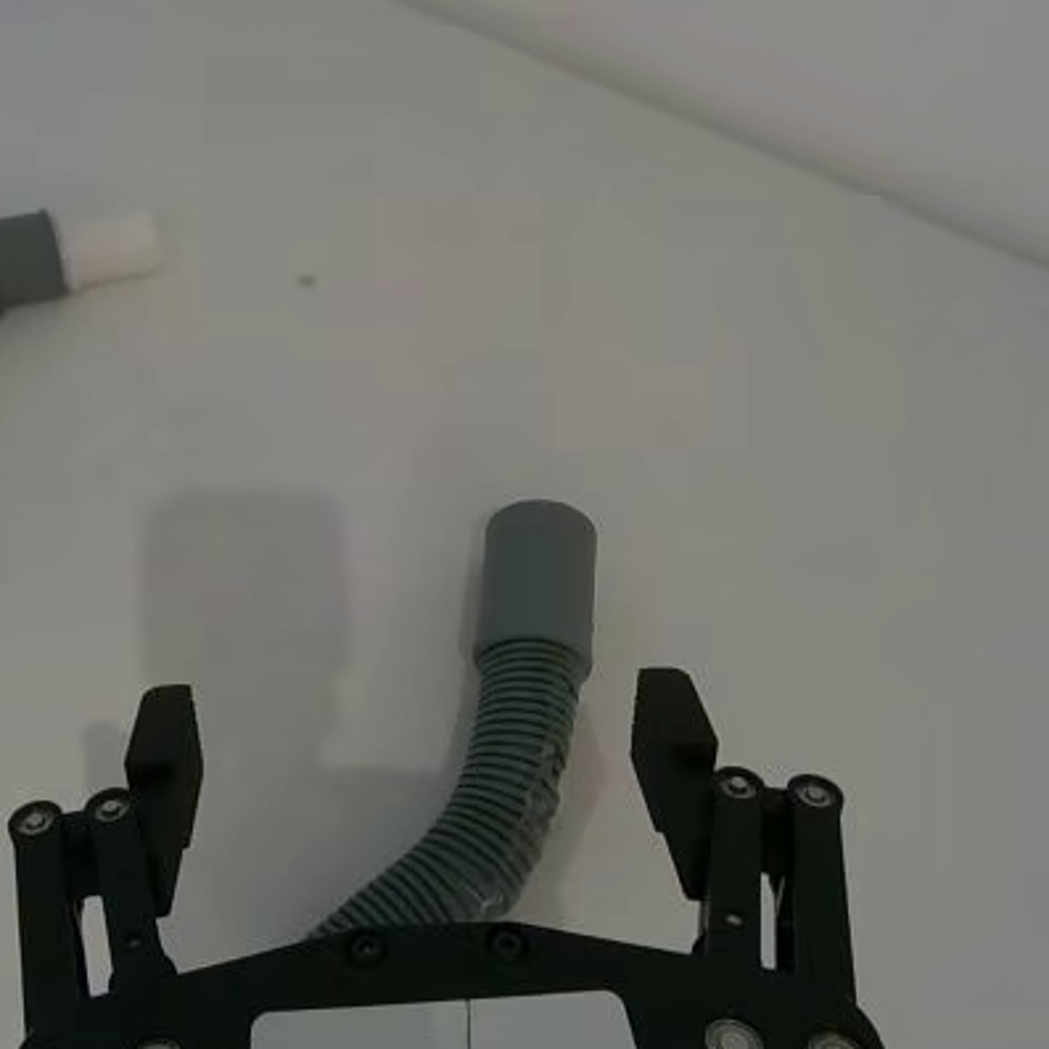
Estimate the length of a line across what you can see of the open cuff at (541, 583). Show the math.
True size ≈ 2.6 cm
Endpoints: (481, 577), (592, 589)
Size in the image = √((592 − 481)² + (589 − 577)²) = 112 px
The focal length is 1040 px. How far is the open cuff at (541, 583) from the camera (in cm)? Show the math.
Distance from the camera = focal length × true size ÷ size in the image = 1040 × 2.6 ÷ 112 = 24.1 cm
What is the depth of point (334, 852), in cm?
21.5
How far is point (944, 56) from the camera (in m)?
0.348
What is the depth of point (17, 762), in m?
0.220
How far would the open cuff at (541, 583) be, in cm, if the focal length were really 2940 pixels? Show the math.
Distance from the camera = focal length × true size ÷ size in the image = 2940 × 2.6 ÷ 112 = 68.2 cm
